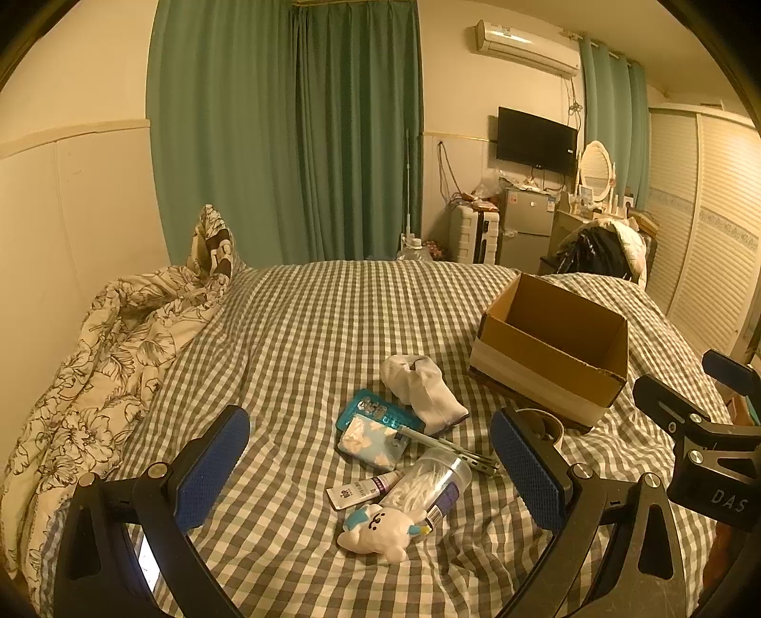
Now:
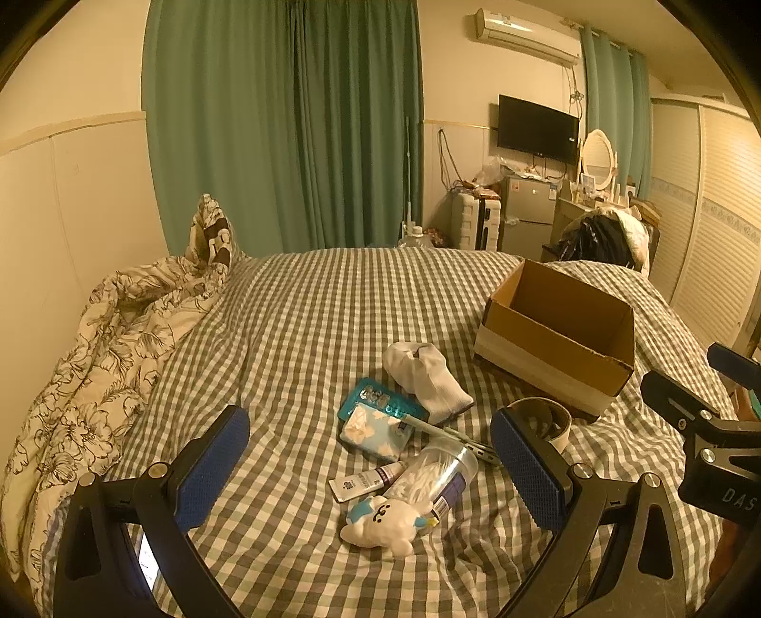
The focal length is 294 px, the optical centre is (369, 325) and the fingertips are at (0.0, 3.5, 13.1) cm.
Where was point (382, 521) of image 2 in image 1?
[377, 529]
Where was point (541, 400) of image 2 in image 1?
[534, 411]
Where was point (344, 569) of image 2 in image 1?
[341, 572]
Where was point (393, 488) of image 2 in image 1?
[388, 497]
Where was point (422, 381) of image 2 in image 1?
[418, 393]
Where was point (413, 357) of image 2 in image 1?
[409, 370]
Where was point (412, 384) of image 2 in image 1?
[408, 396]
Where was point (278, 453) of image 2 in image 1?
[278, 462]
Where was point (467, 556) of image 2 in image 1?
[460, 561]
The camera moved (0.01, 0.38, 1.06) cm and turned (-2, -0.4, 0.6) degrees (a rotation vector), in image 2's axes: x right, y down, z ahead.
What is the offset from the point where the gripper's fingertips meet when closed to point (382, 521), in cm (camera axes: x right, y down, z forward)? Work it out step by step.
Match in image 1: (377, 529)
Lens distortion: too large to triangulate
Depth: about 18.8 cm
Right of the camera: about 1.0 cm
Down from the camera: about 15.0 cm
Offset = (right, down, depth) - fingertips = (1.0, 15.0, 18.8) - (0.0, 3.5, 13.1) = (1.0, 11.5, 5.7) cm
Between the fingers? no
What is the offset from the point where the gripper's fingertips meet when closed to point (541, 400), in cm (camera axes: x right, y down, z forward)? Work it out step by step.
Match in image 1: (534, 411)
Lens distortion: too large to triangulate
Depth: about 29.5 cm
Right of the camera: about 20.2 cm
Down from the camera: about 8.7 cm
Offset = (right, down, depth) - fingertips = (20.2, 8.7, 29.5) - (0.0, 3.5, 13.1) = (20.2, 5.2, 16.4) cm
Between the fingers? no
